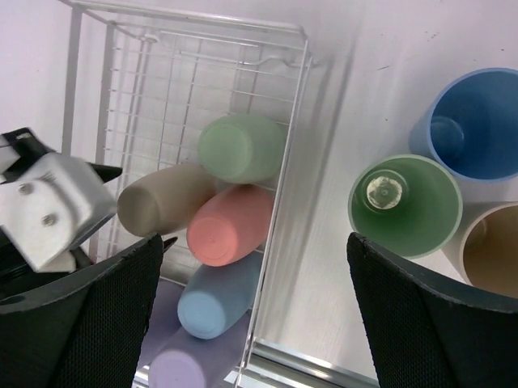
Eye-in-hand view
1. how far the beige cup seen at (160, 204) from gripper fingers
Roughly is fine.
17 cm
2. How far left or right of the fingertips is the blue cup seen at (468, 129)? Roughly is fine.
right 23 cm
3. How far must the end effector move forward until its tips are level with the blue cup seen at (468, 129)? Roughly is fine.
19 cm
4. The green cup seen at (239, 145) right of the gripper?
nope
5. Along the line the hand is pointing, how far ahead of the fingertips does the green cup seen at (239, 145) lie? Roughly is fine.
13 cm
